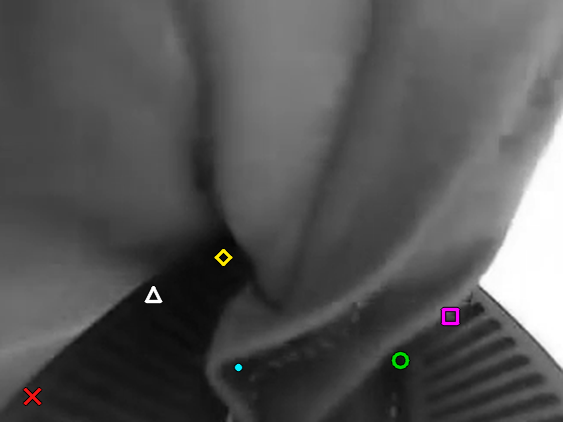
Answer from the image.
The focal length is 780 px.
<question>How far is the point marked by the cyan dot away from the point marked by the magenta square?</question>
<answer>1.2 inches</answer>
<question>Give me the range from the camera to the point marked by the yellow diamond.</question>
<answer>4.8 inches</answer>
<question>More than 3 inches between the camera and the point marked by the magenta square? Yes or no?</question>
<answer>yes</answer>
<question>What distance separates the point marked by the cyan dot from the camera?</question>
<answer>4.2 inches</answer>
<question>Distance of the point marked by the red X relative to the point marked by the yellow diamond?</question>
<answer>1.4 inches</answer>
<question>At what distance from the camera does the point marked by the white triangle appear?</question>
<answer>4.4 inches</answer>
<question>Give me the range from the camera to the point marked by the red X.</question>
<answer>3.7 inches</answer>
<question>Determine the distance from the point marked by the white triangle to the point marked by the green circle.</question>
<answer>1.4 inches</answer>
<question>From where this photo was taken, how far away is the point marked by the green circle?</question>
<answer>4.0 inches</answer>
